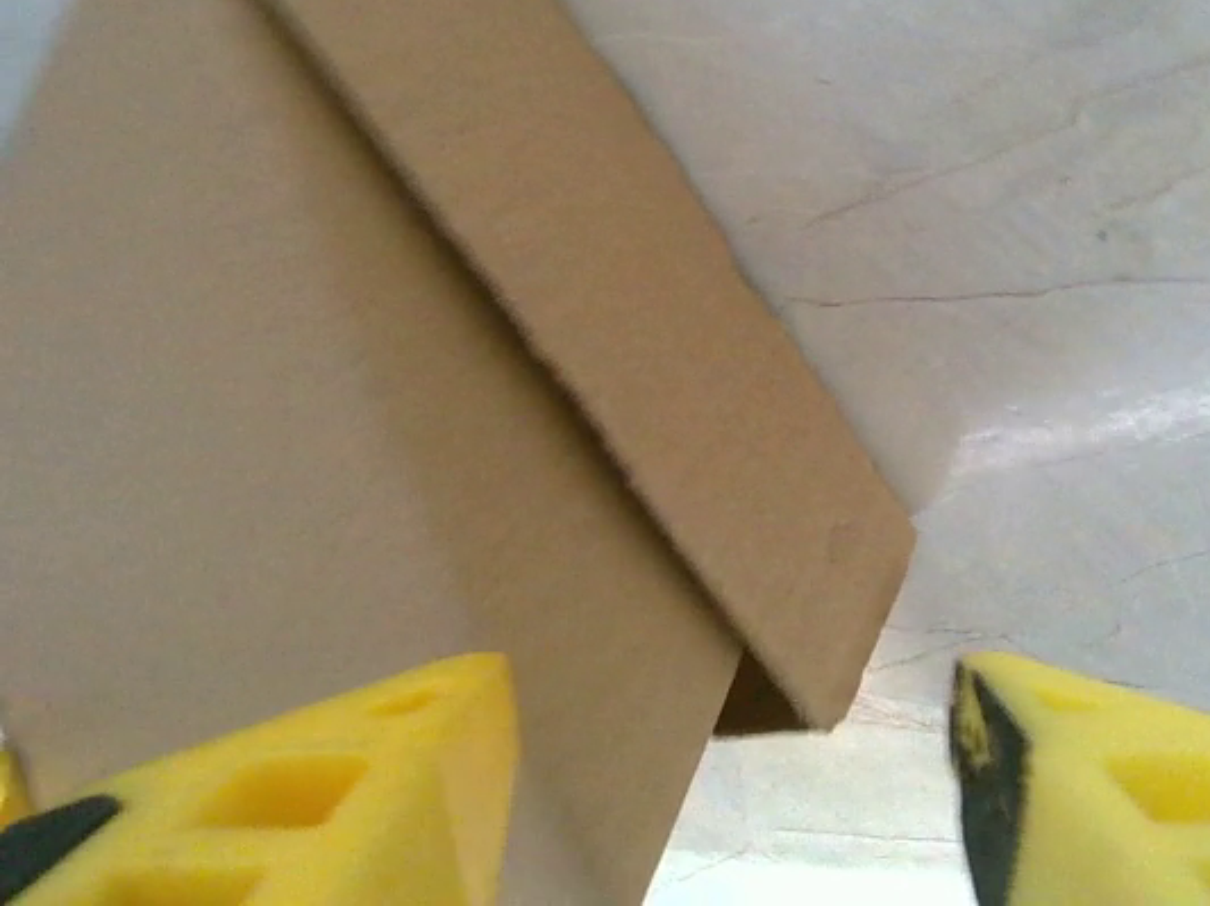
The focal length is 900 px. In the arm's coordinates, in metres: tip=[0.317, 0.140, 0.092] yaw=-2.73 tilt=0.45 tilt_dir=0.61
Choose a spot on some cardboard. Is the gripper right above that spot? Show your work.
Cardboard: pixel (446, 412)
Spot straight below the gripper: (932, 327)
Gap right in the picture: about -0.055 m
Gap up in the picture: about 0.007 m, after correcting for the viewing angle (in raw pixels, the point is below the landing spot)
Picture right, in the arm's axes = (cos(yaw), sin(yaw)) = (cos(-2.73), sin(-2.73)) = (-0.916, -0.400)
Picture up, in the arm's axes = (-sin(yaw), cos(yaw)) = (0.400, -0.916)
Move = gap right * picture right + gap up * picture up = -0.055 * (-0.916, -0.400) + 0.007 * (0.400, -0.916) = (0.053, 0.016) m
Goal = tip + move = (0.317, 0.140) + (0.053, 0.016) = (0.370, 0.156) m
Length of the move = sqrt(0.053^2 + 0.016^2) = 0.055 m
Lined up (within 0.02 m)? 0.055 >= 0.02, so no
